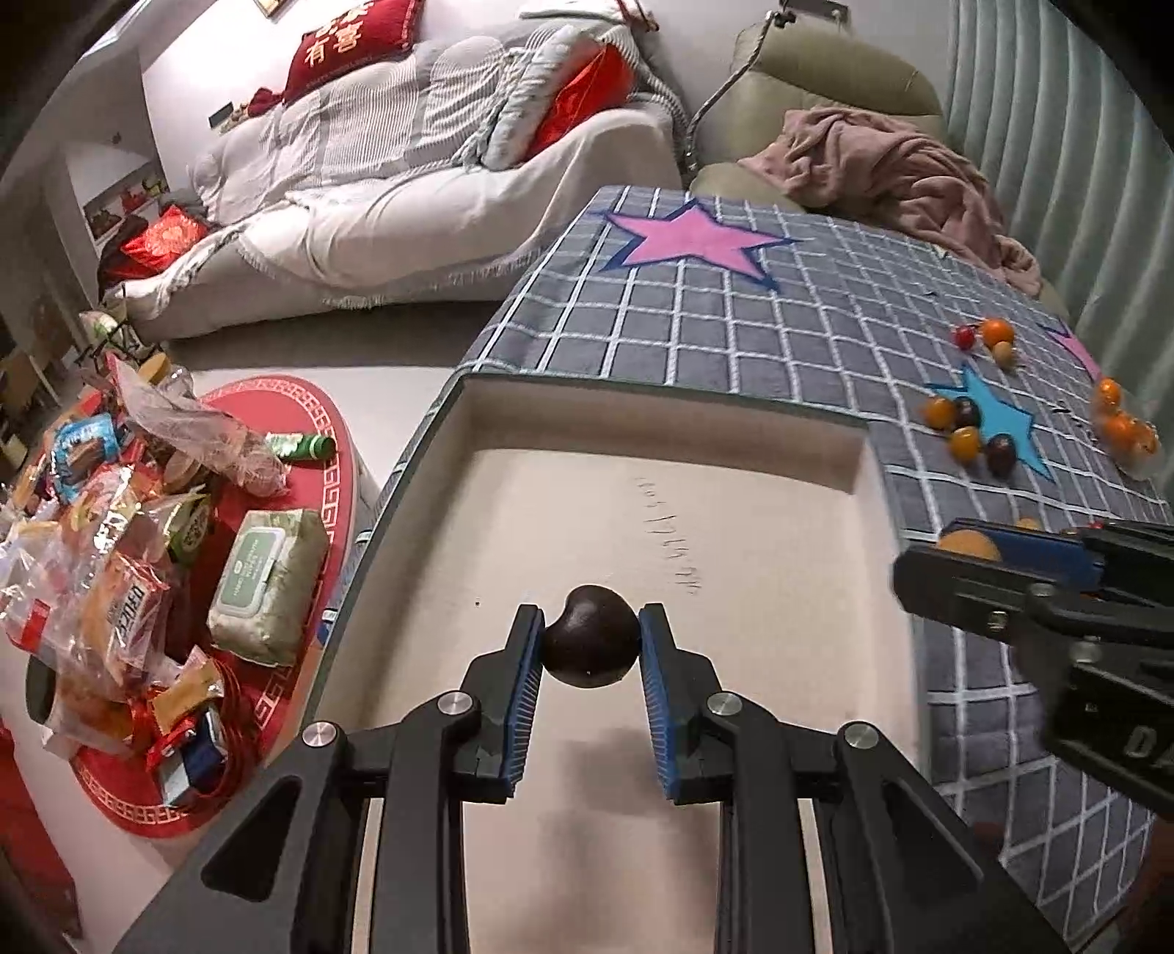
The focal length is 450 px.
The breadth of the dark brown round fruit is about 2.3 cm.
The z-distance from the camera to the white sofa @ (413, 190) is 87.5 cm.
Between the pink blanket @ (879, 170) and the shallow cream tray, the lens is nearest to the shallow cream tray.
